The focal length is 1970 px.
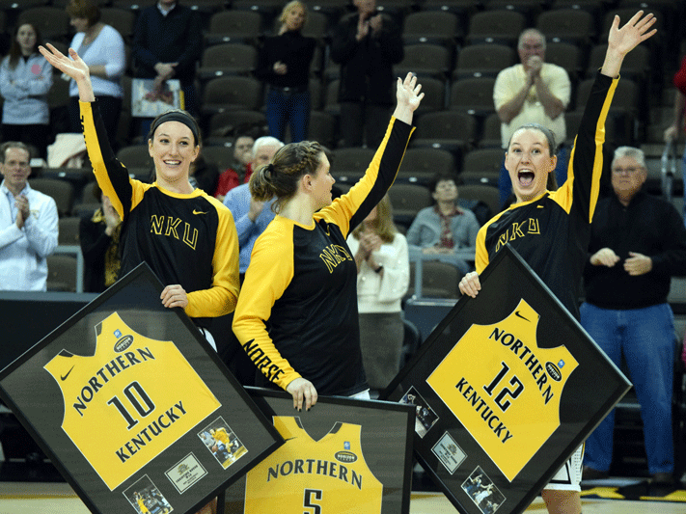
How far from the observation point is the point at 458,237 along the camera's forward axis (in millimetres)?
14413

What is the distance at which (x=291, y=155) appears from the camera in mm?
7059

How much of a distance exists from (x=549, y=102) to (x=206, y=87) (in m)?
6.27

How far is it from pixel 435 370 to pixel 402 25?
14.7 m

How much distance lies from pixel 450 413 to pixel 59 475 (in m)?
5.03

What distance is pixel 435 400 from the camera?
23.3ft

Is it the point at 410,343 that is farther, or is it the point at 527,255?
the point at 410,343

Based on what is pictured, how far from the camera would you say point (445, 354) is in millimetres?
7160

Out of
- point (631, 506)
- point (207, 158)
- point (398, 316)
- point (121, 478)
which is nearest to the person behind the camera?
point (121, 478)

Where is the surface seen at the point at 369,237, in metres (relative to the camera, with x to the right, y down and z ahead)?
(0.16, -0.12, 11.89)

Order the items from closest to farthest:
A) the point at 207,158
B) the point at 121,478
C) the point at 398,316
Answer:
the point at 121,478, the point at 398,316, the point at 207,158

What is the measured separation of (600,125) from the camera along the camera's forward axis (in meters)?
7.05

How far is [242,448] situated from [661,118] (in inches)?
531

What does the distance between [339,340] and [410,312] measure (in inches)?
237

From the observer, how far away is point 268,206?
10.6m

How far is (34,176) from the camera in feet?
59.5

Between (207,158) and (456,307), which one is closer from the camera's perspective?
(456,307)

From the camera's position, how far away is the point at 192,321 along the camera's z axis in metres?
7.06

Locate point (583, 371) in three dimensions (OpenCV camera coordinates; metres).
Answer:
(0.81, 0.39, 6.68)

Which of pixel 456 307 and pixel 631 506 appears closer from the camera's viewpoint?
pixel 456 307

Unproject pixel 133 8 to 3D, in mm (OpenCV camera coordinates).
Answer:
(-2399, -2852, 22580)

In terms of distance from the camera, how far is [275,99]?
16954 millimetres

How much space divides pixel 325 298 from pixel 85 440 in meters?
0.97
